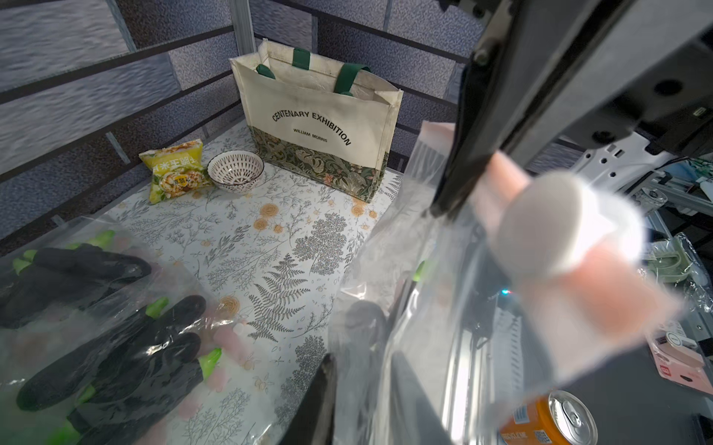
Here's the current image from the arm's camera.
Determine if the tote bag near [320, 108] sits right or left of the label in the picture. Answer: left
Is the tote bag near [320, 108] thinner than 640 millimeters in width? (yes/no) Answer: Yes.
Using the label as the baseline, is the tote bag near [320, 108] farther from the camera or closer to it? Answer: farther
